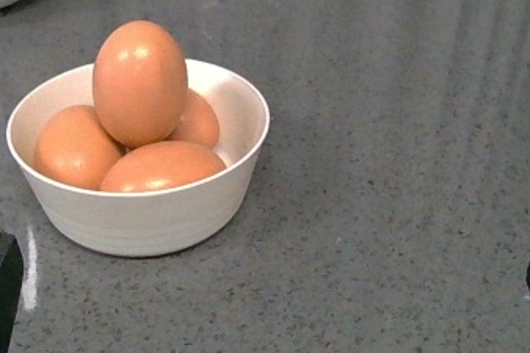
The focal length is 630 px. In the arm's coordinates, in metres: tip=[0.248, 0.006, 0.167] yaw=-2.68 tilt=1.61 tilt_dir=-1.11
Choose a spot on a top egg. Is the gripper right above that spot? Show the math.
Top egg: pixel (141, 80)
Where the gripper would land: below the image
Gap right in the image ~ -0.040 m
Gap up in the image ~ 0.163 m
Image right, in the arm's axes = (cos(yaw), sin(yaw)) = (cos(-2.68), sin(-2.68)) = (-0.895, -0.445)
Image up, in the arm's axes = (-sin(yaw), cos(yaw)) = (0.445, -0.895)
Move = gap right * image right + gap up * image up = -0.040 * (-0.895, -0.445) + 0.163 * (0.445, -0.895) = (0.108, -0.128) m
Target = tip + move = (0.248, 0.006) + (0.108, -0.128) = (0.356, -0.122) m
Distance to move = sqrt(0.108**2 + (-0.128)**2) = 0.167 m
Lined up (within 0.02 m)? 0.167 >= 0.02, so no
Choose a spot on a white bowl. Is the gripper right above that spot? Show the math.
White bowl: pixel (137, 198)
Where the gripper would land: below the image
Gap right in the image ~ -0.039 m
Gap up in the image ~ 0.117 m
Image right, in the arm's axes = (cos(yaw), sin(yaw)) = (cos(-2.68), sin(-2.68)) = (-0.895, -0.445)
Image up, in the arm's axes = (-sin(yaw), cos(yaw)) = (0.445, -0.895)
Move = gap right * image right + gap up * image up = -0.039 * (-0.895, -0.445) + 0.117 * (0.445, -0.895) = (0.087, -0.087) m
Target = tip + move = (0.248, 0.006) + (0.087, -0.087) = (0.335, -0.081) m
Distance to move = sqrt(0.087**2 + (-0.087)**2) = 0.123 m
Lined up (within 0.02 m)? 0.123 >= 0.02, so no
